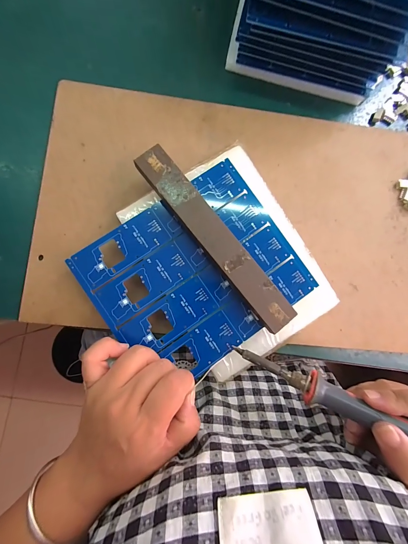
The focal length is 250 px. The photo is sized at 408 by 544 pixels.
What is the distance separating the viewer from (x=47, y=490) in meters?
0.187

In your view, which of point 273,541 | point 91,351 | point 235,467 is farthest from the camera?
point 91,351

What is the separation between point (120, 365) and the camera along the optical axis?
0.638 ft

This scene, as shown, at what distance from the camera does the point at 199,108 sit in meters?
0.286

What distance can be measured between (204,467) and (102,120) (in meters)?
0.337

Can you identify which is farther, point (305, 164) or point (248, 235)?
point (305, 164)

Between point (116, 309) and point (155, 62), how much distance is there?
0.288 meters

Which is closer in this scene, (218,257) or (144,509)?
(144,509)

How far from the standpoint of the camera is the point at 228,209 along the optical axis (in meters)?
0.255

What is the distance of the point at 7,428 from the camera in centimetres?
97.4

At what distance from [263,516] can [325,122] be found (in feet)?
1.224

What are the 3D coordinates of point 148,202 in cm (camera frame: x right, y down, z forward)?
(-5.7, -7.1, 25.3)

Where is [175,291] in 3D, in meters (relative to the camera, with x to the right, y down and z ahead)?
(-0.028, 0.019, 0.243)

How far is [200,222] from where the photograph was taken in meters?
0.235

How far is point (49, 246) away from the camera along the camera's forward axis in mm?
258

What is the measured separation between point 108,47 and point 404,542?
1.613 feet

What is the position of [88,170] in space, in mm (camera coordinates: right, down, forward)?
(-124, -109, 267)

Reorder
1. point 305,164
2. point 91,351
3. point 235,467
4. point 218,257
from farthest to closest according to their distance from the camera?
point 305,164 > point 218,257 > point 91,351 > point 235,467

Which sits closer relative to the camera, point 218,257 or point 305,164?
point 218,257

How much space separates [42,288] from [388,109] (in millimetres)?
447

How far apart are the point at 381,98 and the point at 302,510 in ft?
1.370

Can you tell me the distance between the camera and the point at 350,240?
11.40 inches

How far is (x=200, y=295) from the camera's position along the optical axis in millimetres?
244
